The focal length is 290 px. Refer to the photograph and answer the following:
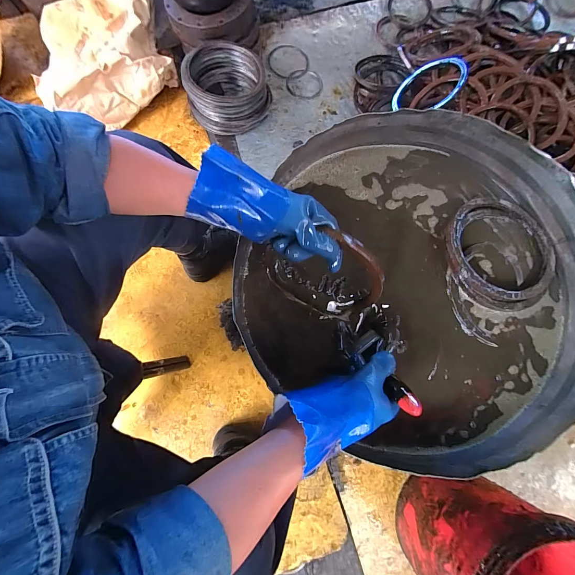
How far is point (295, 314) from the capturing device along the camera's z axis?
19.42 inches

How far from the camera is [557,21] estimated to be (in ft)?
3.548

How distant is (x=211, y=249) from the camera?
0.741 metres

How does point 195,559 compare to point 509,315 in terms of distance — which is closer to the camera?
point 195,559

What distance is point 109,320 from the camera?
0.793 meters

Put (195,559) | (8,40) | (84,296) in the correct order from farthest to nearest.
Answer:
(8,40) > (84,296) > (195,559)

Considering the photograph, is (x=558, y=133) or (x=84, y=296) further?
(x=558, y=133)

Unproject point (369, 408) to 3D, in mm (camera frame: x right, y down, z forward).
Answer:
(100, 149, 355)

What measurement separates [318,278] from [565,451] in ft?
2.849

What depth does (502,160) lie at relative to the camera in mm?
518

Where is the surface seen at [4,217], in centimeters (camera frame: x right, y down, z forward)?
(-24.4, -6.0, 25.3)

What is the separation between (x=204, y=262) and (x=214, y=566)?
0.609 m

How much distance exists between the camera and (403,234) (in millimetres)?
526

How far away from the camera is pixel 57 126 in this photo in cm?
28.0

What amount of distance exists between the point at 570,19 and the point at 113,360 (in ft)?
6.299

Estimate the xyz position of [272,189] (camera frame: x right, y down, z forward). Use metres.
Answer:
(-0.019, -0.123, 0.365)

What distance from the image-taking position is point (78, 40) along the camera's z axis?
0.765 m

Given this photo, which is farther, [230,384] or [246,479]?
[230,384]

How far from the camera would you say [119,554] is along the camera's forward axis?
219mm

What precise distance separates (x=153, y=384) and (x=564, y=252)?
0.937 metres

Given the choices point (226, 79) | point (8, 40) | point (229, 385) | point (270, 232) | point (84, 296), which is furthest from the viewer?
point (8, 40)

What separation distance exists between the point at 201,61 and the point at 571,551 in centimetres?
142.0

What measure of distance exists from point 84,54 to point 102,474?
0.980 meters
